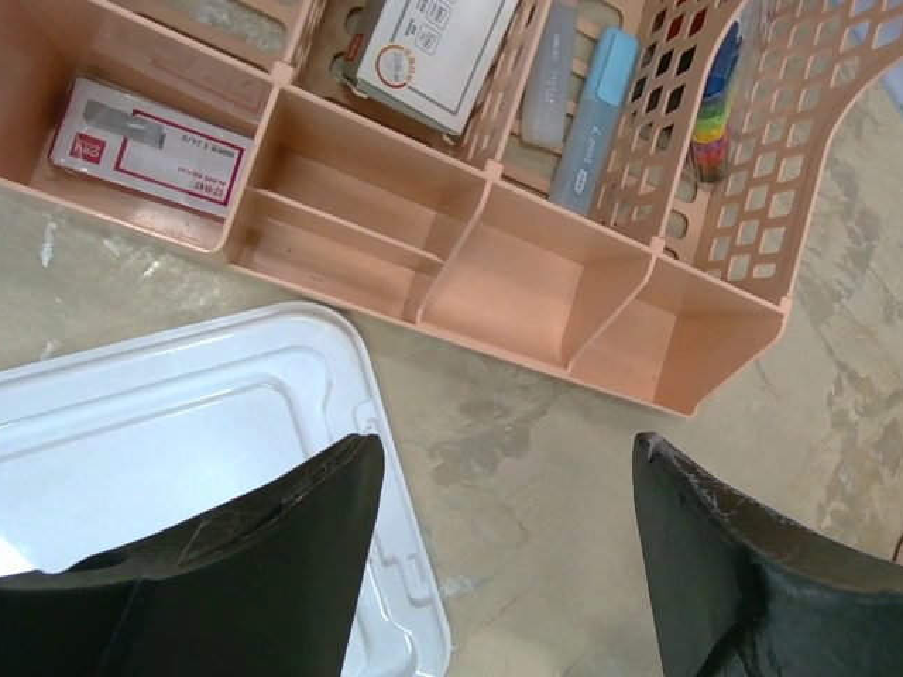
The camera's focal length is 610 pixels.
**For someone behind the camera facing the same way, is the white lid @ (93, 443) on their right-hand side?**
No.

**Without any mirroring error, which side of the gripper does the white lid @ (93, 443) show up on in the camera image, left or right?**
Left.

